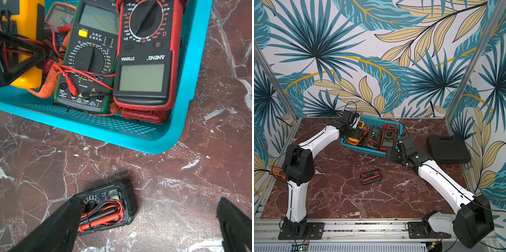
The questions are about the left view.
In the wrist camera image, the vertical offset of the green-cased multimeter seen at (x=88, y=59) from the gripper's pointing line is 7.4 cm up.
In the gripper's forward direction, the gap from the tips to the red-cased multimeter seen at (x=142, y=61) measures 13.6 cm.
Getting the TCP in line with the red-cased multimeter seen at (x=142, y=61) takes 0.6 cm left and 7.4 cm up.
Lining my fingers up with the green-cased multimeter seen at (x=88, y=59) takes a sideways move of 9.1 cm left.
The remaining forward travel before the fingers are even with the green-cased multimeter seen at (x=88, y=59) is 17.1 cm.
